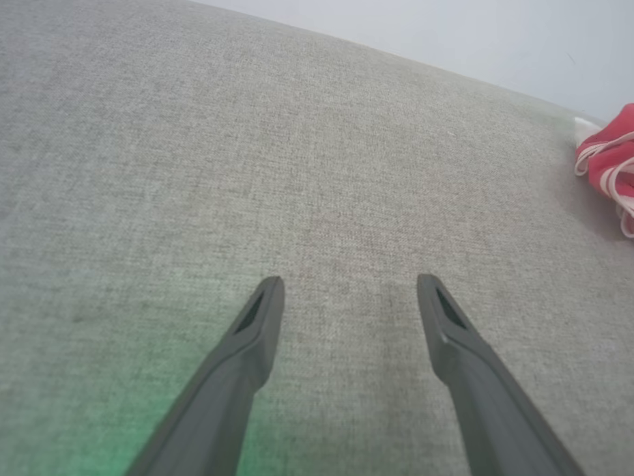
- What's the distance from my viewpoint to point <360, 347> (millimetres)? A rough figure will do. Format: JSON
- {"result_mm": 109}
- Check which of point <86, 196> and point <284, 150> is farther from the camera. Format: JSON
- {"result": "point <284, 150>"}
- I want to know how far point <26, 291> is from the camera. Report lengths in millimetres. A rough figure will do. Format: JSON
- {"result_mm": 105}
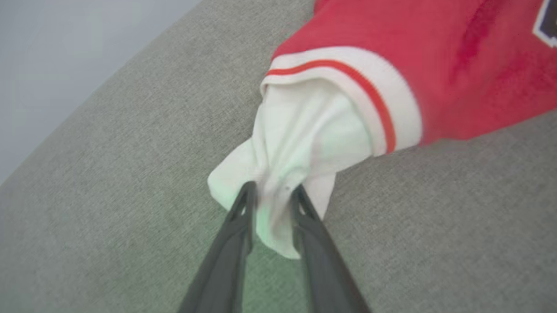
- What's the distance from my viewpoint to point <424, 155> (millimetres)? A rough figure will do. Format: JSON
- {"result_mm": 136}
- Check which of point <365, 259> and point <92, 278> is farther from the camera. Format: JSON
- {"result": "point <92, 278>"}
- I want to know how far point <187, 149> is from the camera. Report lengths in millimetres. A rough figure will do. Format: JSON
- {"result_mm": 182}
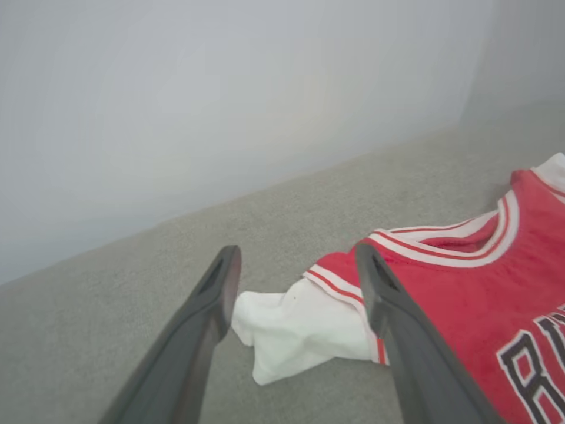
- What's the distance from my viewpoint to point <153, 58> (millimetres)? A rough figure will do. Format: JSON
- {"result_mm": 355}
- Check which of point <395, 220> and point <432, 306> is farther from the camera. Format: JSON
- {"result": "point <395, 220>"}
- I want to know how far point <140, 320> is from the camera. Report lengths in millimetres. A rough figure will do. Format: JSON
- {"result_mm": 257}
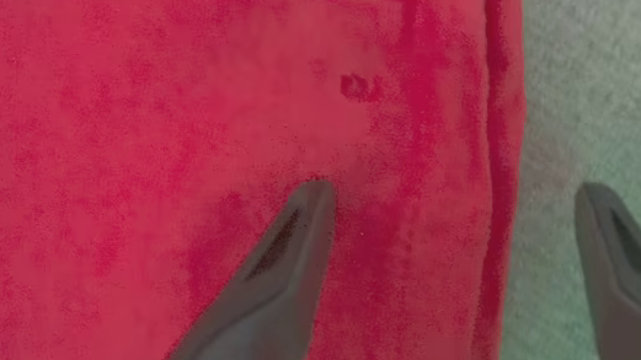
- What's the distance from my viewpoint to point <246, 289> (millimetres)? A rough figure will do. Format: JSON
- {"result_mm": 86}
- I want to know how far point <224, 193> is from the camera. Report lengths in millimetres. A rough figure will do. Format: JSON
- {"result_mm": 115}
